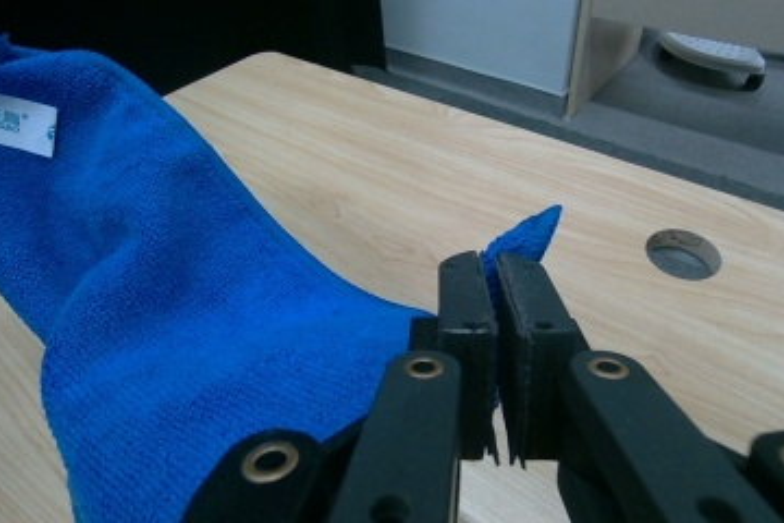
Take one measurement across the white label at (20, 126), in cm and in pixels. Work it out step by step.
True size ≈ 1.9 cm
Edges: (15, 147), (27, 100)
Size in pixels = √((27 - 15)² + (147 - 100)²) = 49 px
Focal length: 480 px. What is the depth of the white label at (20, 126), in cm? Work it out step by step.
Distance = focal length · true size / size in pixels = 480 · 1.9 / 49 = 18.6 cm
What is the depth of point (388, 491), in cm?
4.8
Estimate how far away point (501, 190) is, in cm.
38.5
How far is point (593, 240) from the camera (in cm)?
34.1
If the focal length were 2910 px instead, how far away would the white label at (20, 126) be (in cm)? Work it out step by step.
Distance = focal length · true size / size in pixels = 2910 · 1.9 / 49 = 112.8 cm
